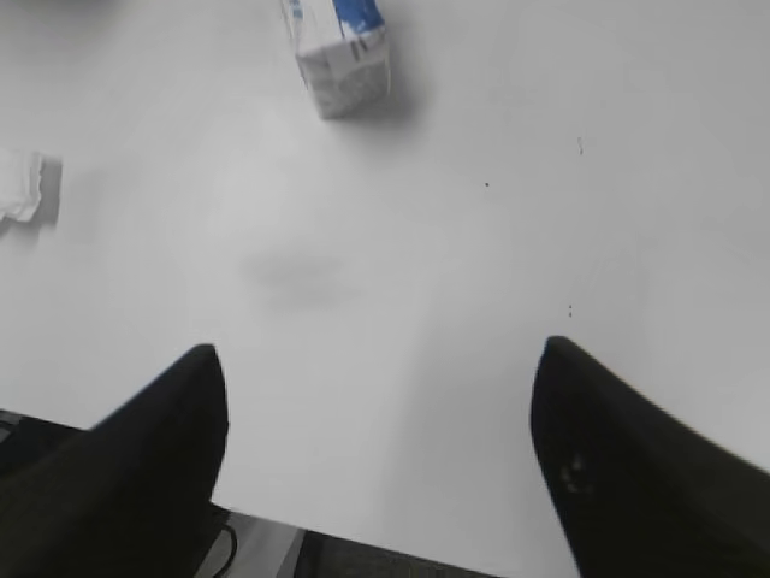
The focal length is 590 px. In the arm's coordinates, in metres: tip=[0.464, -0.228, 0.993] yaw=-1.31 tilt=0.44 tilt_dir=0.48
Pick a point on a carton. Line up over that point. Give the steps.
Carton: at (342, 48)
Spot straight below the gripper: (413, 314)
Offset right in the picture: about -0.022 m
Offset up in the picture: about 0.106 m
Picture right, in the arm's axes = (cos(yaw), sin(yaw)) = (cos(-1.31), sin(-1.31)) = (0.258, -0.966)
Picture up, in the arm's axes = (-sin(yaw), cos(yaw)) = (0.966, 0.258)
Move = offset right * picture right + offset up * picture up = -0.022 * (0.258, -0.966) + 0.106 * (0.966, 0.258) = (0.097, 0.049) m
New position = tip + move = (0.464, -0.228) + (0.097, 0.049) = (0.561, -0.179) m
Length of the move = sqrt(0.097^2 + 0.049^2) = 0.109 m
Lined up before the move (within 0.02 m)? 0.109 >= 0.02, so no
